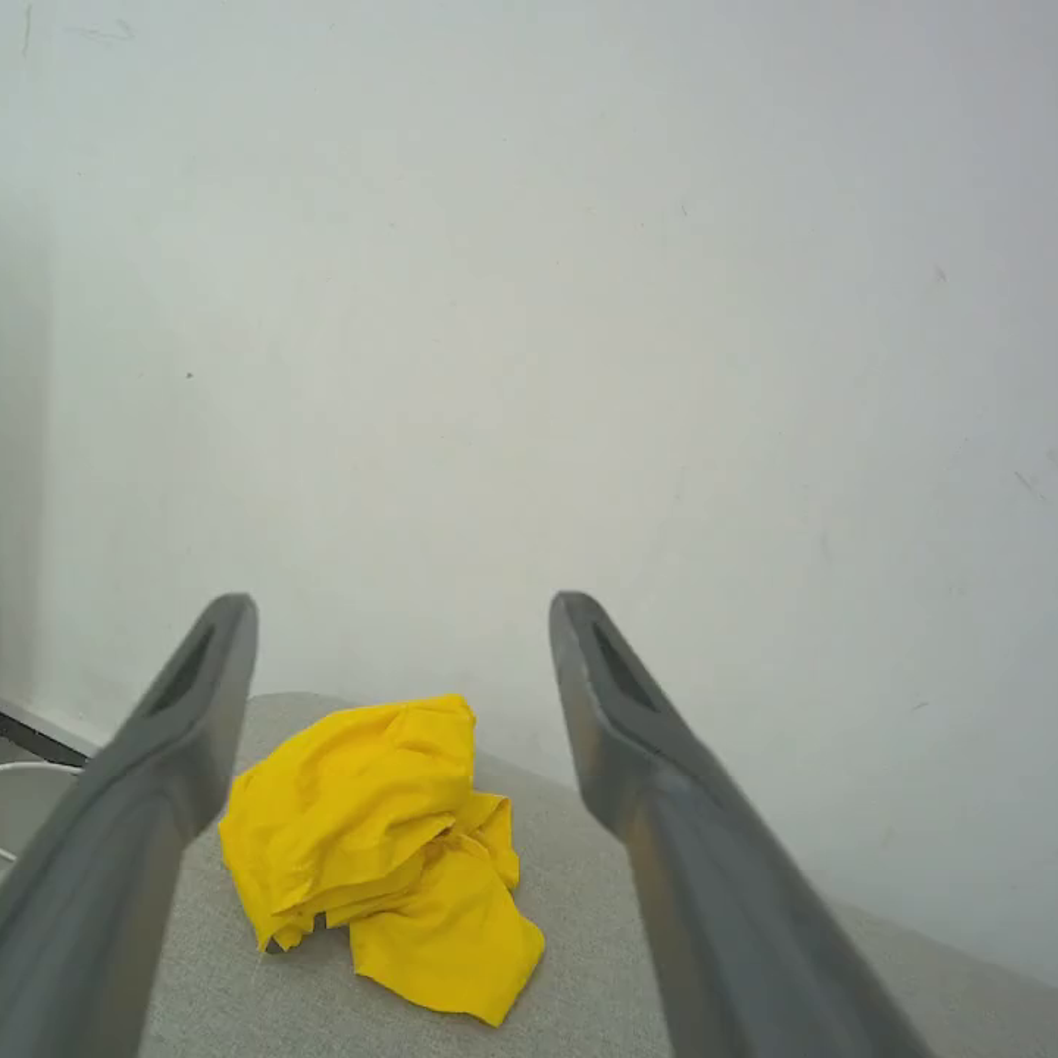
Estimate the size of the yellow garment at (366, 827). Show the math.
Physical size: about 15.1 cm
Edges: (338, 713), (408, 999)
Size in pixels = sqrt((408 - 338)^2 + (999 - 713)^2) = 294 px
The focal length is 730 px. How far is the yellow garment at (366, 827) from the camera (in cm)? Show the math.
Distance = focal length * physical size / size in pixels = 730 * 15.1 / 294 = 37.5 cm
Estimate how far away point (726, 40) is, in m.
0.544
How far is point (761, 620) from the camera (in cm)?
62.1
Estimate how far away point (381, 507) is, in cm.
73.6
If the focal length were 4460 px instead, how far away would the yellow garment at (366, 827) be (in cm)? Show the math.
Distance = focal length * physical size / size in pixels = 4460 * 15.1 / 294 = 229.1 cm
